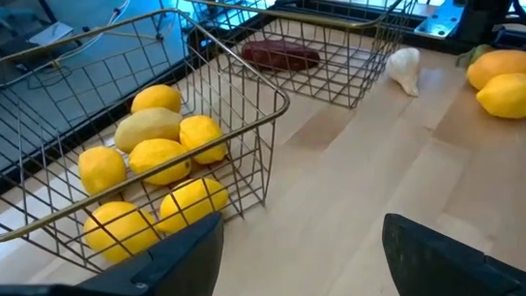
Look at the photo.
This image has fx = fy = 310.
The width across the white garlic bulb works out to 4.0 cm.
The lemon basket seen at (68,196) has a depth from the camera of 36.8 cm.
